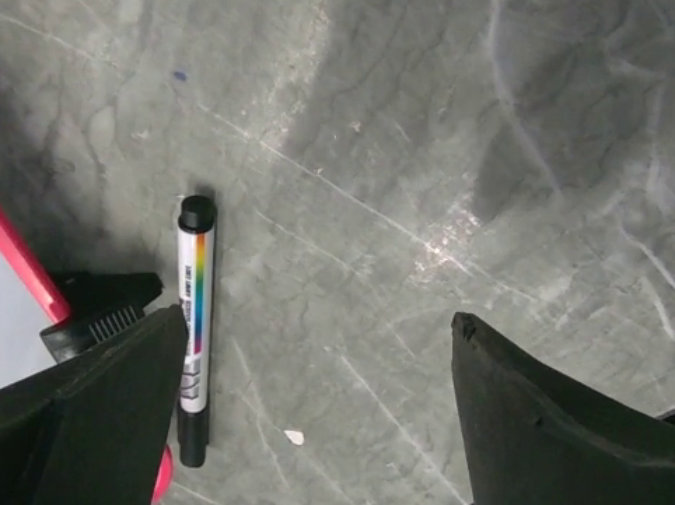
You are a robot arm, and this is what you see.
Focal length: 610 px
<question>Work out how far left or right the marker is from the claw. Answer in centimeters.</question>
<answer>left by 3.6</answer>
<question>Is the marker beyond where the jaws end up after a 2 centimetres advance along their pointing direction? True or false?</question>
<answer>true</answer>
